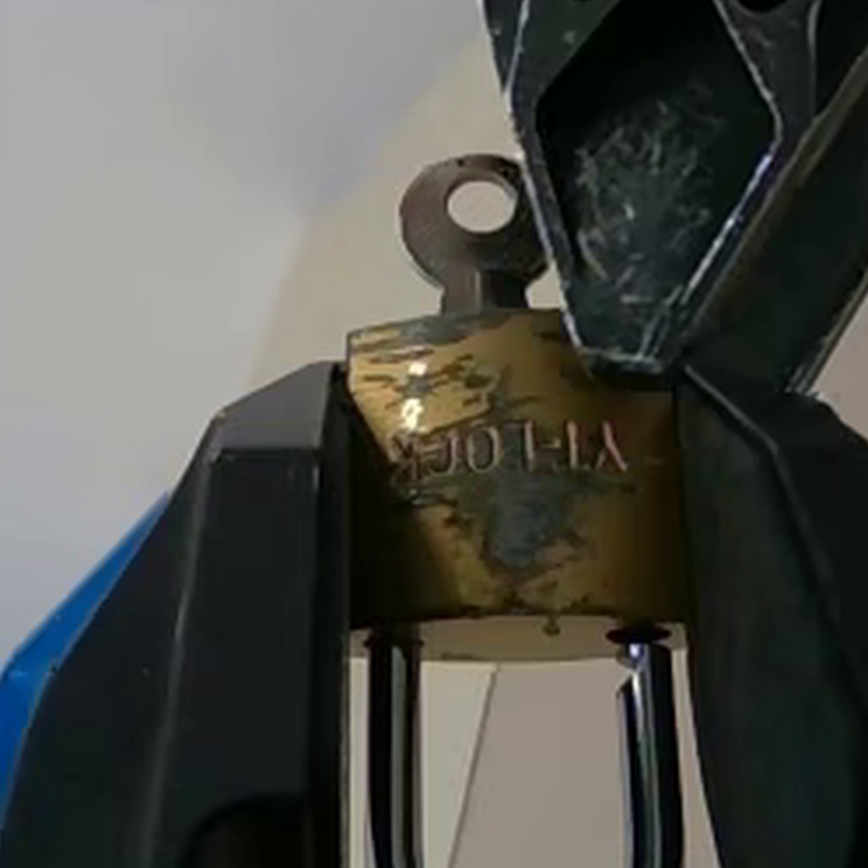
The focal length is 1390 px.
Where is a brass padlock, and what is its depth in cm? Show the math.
Pixel: (519, 484)
Endpoints: (363, 413), (670, 404)
Apparent span = √((670 - 363)² + (413 - 404)²) = 307 px
Real span ≈ 2.0 cm
Depth = focal length × real span / apparent span = 1390 × 2.0 / 307 = 9.1 cm
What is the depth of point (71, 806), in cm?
6.1
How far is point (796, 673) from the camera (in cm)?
6.8
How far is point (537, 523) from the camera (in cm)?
8.7
